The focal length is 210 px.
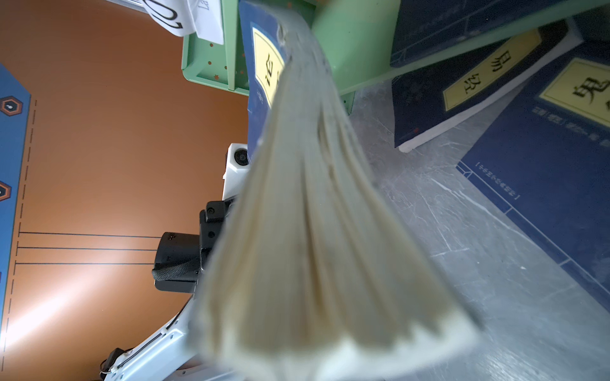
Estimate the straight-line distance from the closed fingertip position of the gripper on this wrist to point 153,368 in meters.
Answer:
0.33

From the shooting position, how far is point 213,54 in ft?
1.37

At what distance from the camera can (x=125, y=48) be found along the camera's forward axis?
1.975 ft

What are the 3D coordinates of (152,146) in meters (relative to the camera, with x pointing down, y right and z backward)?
(-0.104, -0.424, -0.626)

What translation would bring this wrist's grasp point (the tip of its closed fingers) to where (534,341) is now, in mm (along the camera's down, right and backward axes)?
(73, 201, -87)

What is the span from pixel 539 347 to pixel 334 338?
250 millimetres

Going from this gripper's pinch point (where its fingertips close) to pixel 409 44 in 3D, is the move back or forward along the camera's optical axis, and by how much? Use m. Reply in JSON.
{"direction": "forward", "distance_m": 0.076}

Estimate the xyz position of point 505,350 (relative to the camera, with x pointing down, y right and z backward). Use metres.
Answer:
(0.144, 0.193, -0.199)

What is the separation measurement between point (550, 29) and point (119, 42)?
860 millimetres

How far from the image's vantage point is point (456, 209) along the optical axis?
0.833ft

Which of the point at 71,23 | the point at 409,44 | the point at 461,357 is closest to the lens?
the point at 409,44

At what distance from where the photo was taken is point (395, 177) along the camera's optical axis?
353 mm

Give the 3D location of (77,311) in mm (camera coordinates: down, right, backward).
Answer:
(321, -594, -576)

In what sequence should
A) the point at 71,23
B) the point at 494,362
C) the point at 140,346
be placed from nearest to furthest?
the point at 494,362, the point at 140,346, the point at 71,23

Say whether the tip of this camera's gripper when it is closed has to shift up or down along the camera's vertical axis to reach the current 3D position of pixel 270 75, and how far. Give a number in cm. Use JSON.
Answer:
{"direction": "up", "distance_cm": 11.5}

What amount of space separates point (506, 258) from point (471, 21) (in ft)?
0.66

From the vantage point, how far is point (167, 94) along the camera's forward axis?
63.6 centimetres

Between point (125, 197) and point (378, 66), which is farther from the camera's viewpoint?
point (125, 197)

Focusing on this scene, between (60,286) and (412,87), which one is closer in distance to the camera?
(412,87)

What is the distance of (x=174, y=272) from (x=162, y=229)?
456mm

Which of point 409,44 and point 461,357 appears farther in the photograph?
point 461,357

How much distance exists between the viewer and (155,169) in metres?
0.63

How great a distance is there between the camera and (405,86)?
0.34m

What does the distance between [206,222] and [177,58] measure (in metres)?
0.63

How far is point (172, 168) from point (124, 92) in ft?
0.76

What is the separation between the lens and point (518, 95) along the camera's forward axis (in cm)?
20.2

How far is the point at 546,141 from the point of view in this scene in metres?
0.18
